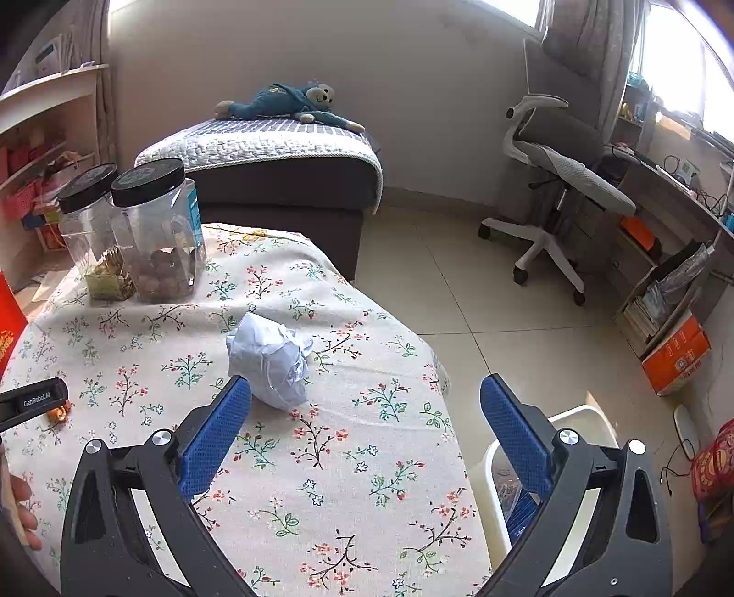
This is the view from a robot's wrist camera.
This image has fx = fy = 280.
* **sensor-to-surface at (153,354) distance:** 23.6 centimetres.
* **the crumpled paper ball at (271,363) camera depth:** 20.2 centimetres.
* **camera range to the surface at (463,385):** 59.8 centimetres.
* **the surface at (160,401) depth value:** 20.3 centimetres.
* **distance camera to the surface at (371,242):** 97.9 centimetres.
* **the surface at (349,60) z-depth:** 78.5 centimetres.
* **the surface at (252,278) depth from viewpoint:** 34.2 centimetres.
